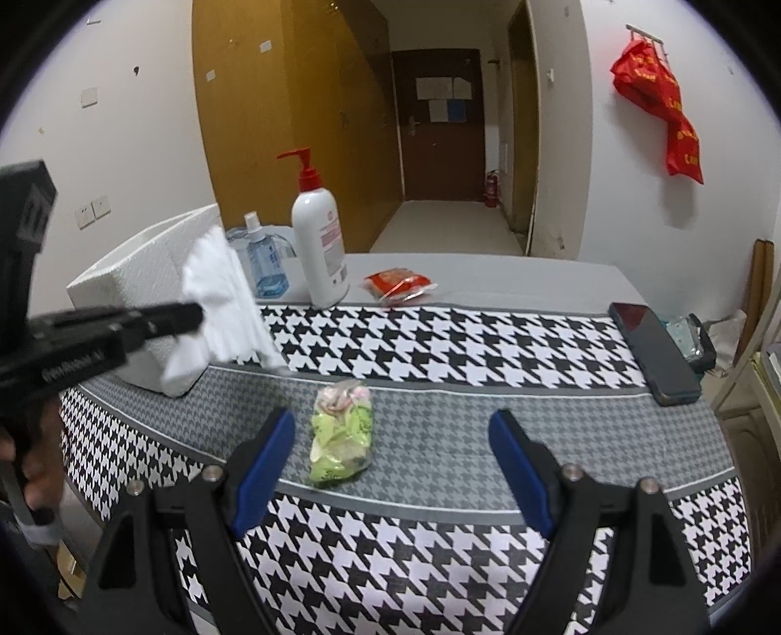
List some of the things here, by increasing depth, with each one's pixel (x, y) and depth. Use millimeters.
green snack packet: [342, 419]; 209 mm
white pump bottle: [320, 248]; 325 mm
red snack packet: [393, 286]; 357 mm
clear blue bottle: [271, 281]; 403 mm
red fire extinguisher: [491, 195]; 3115 mm

